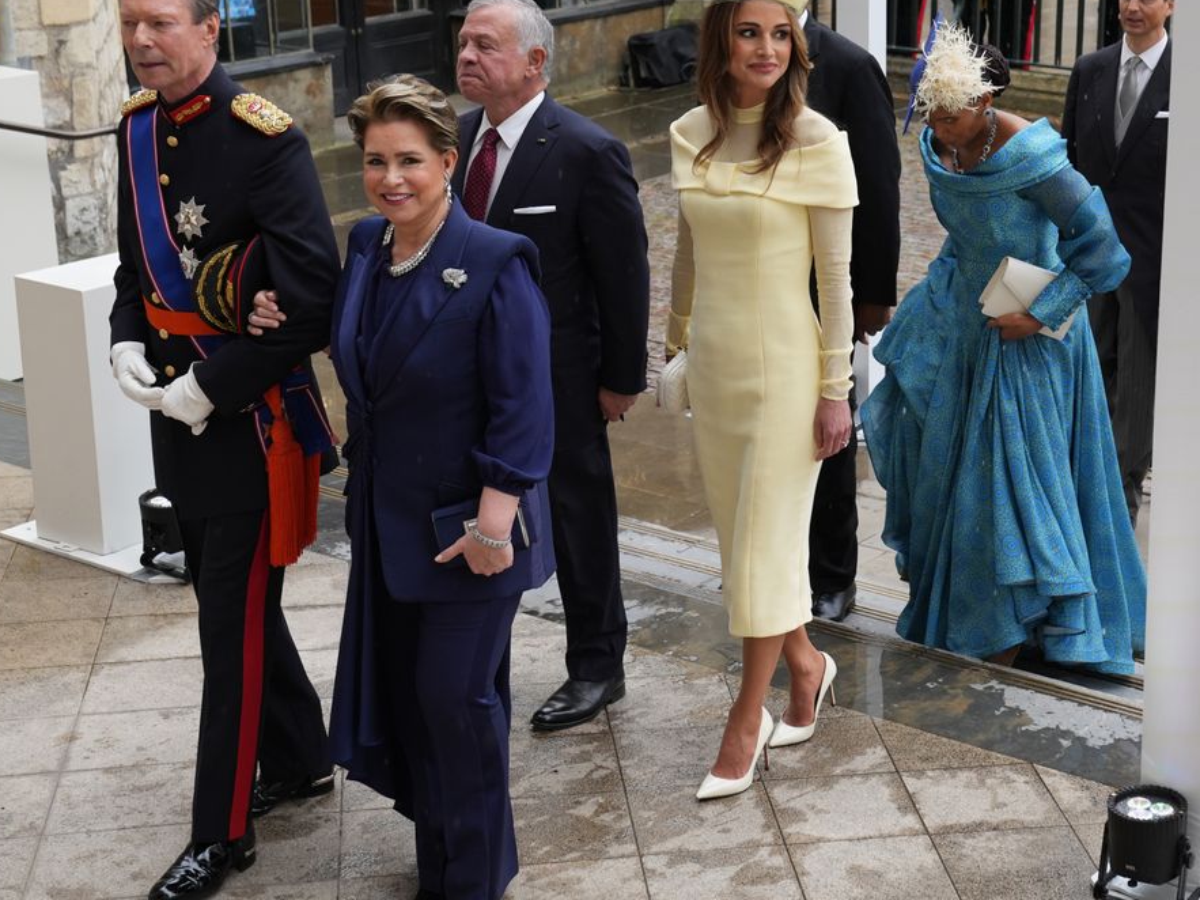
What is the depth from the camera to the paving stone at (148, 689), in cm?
487.5
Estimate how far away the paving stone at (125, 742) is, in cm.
459.8
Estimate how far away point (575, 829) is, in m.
4.141
